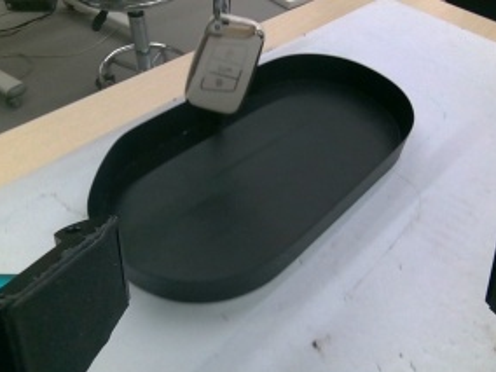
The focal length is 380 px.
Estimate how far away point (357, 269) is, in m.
0.262
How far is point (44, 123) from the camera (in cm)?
35.1
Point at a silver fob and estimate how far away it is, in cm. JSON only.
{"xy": [224, 68], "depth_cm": 24.7}
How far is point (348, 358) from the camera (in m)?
0.223
